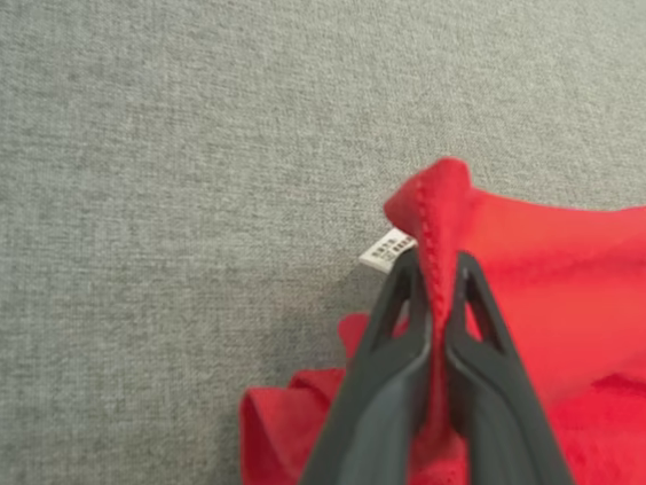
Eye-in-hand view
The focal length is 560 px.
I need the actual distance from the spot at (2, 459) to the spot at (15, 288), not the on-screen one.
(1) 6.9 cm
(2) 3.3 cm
2
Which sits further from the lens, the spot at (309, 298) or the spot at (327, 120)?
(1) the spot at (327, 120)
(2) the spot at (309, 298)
1
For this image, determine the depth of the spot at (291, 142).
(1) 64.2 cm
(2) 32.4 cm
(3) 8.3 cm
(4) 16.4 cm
4
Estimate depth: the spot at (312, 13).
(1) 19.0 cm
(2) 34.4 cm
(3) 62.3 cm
1
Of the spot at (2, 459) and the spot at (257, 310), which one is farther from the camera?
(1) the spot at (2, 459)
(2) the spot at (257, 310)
2
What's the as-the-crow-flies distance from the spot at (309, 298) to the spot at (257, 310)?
1.4 cm
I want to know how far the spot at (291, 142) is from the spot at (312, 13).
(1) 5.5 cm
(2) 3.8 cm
1
